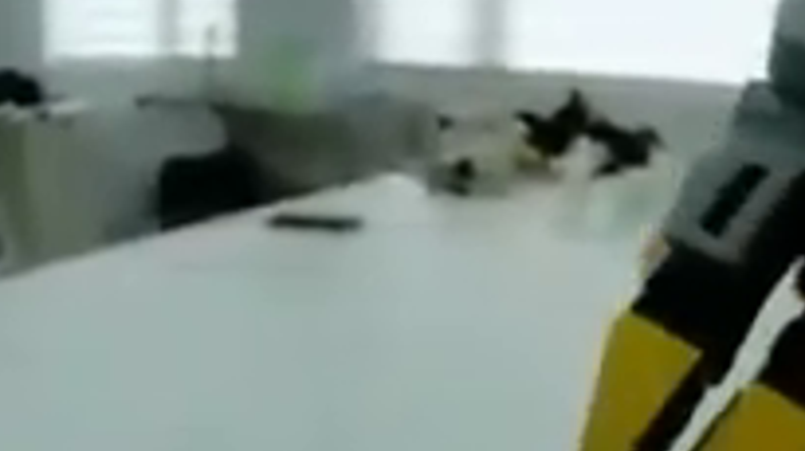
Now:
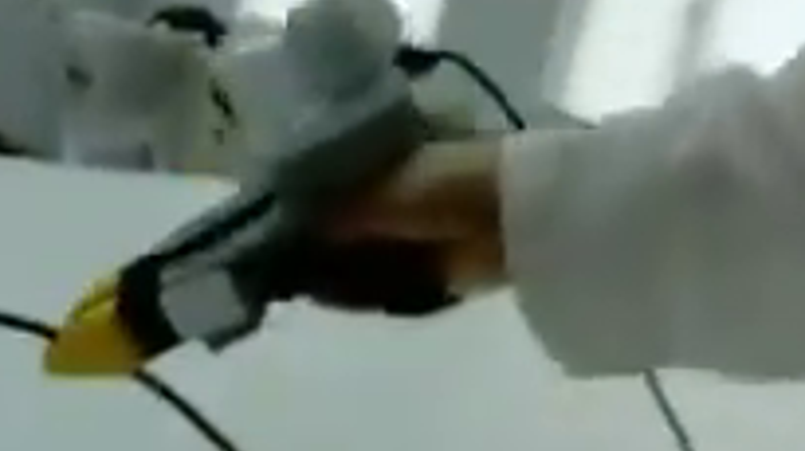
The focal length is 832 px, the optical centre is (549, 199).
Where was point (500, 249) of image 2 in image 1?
moved
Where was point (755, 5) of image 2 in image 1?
out of view
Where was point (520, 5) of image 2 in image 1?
out of view
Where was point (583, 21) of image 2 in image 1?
out of view
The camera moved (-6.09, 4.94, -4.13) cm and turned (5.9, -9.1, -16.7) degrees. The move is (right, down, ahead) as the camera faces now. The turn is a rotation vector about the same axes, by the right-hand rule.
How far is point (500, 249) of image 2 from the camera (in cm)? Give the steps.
Same point in image 1: it moved, so can't triangulate
Depth by eye ≈ 31.1 cm
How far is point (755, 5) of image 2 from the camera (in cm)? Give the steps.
Same point in image 1: out of view, so can't triangulate
Depth by eye ≈ 265.4 cm
